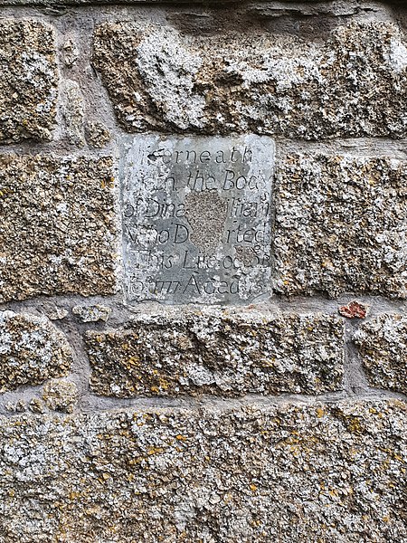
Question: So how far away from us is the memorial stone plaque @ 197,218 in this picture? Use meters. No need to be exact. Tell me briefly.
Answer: Its depth is about 1.5 m.

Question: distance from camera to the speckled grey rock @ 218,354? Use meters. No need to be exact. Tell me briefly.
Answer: 1.5 m from the camera.

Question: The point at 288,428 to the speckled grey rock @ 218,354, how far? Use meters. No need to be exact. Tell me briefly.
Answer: Approximately 0.2 m.

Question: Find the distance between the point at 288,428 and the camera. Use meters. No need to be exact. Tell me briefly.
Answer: I'd say 1.5 m.

